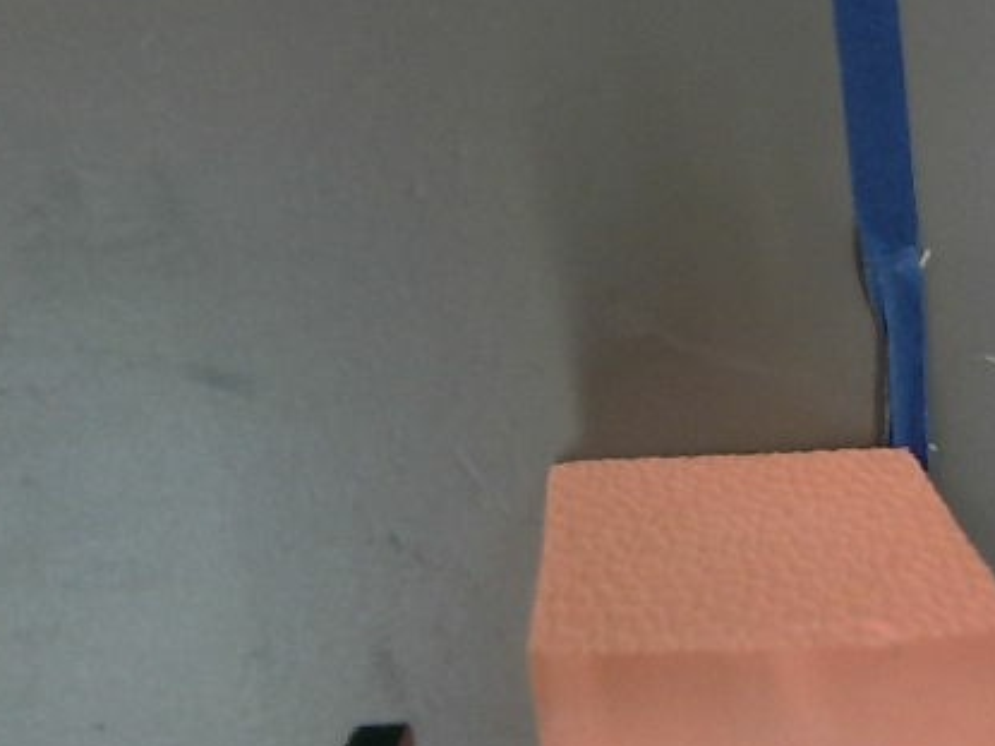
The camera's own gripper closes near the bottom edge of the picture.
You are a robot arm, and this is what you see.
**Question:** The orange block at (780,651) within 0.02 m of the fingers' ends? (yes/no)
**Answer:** No.

